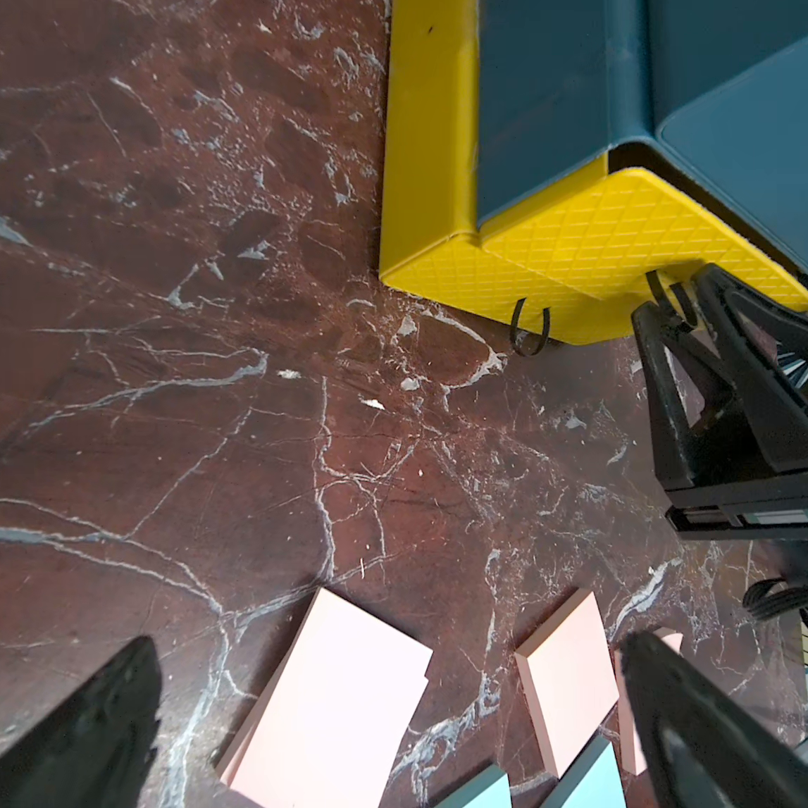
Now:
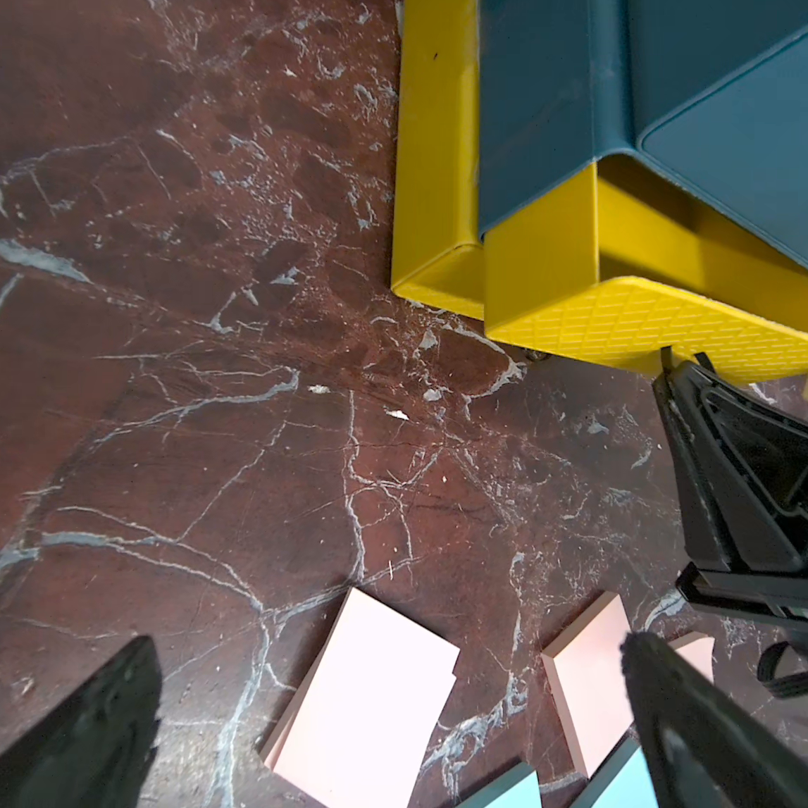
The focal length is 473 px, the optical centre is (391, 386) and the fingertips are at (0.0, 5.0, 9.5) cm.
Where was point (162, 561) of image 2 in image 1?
[108, 560]
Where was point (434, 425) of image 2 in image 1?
[412, 416]
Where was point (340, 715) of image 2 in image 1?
[305, 723]
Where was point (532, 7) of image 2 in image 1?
out of view
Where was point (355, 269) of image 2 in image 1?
[331, 246]
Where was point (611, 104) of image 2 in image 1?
[628, 89]
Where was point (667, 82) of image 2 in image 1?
[689, 68]
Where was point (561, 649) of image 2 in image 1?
[535, 648]
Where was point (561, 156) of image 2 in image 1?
[571, 143]
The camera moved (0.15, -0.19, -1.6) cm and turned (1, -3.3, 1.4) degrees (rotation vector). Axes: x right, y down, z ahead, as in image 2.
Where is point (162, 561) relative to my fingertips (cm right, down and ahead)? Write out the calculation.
Same point in image 1: (108, 560)
Lens distortion: small
With the camera's turn undone = (108, 560) rotated by (-1, 3.3, -1.4) degrees = (146, 570)
Disparity in x = 146 - 162 = -16 px
Pixels from centre = 146 - 391 = -245 px
Depth = (focal length × move right - pixels from centre × move ahead) / disparity = (473 × 0.15 - (-245) × (-1.6)) / (-16) = (70.95 - 392) / (-16) = -321.05 / (-16) = 20.1 cm
Right of the camera ≈ -9.8 cm
Down from the camera ≈ 7.0 cm
Offset = (right, down, depth) - fingertips = (-9.8, 7.0, 20.1) - (0.0, 5.0, 9.5) = (-9.8, 2.0, 10.6) cm
Would the fingertips close on that exact spot? no
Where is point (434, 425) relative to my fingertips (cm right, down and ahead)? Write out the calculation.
Same point in image 1: (412, 416)
Lens distortion: small
With the camera's turn undone = (412, 416) rotated by (-1, 3.3, -1.4) degrees = (440, 424)
Disparity in x = 440 - 434 = 6 px, too small to triangulate
Depth by eye ≈ 28.6 cm
Right of the camera ≈ 2.6 cm
Down from the camera ≈ 2.2 cm
Offset = (right, down, depth) - fingertips = (2.6, 2.2, 28.6) - (0.0, 5.0, 9.5) = (2.6, -2.8, 19.1) cm
Would the fingertips close on that exact spot? no
